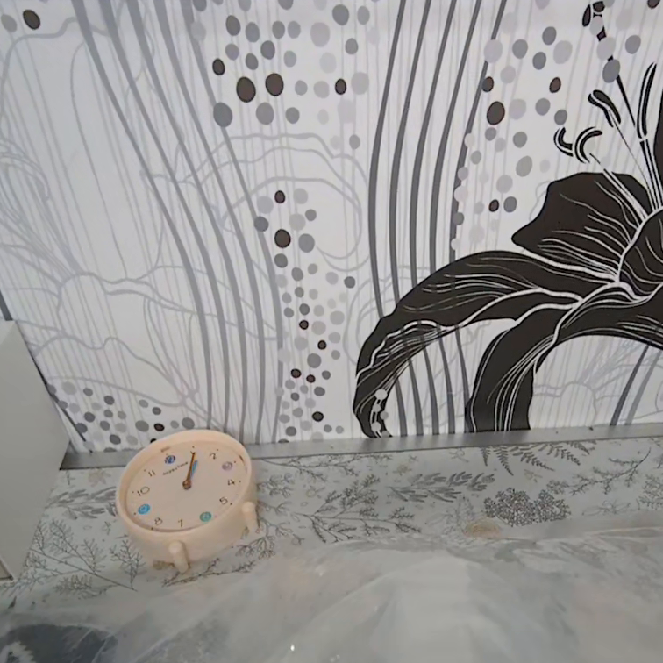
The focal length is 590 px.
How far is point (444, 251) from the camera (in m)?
0.54
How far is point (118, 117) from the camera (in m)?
0.45
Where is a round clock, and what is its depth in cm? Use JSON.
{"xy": [187, 481], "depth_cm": 55.9}
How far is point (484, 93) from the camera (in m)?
0.46
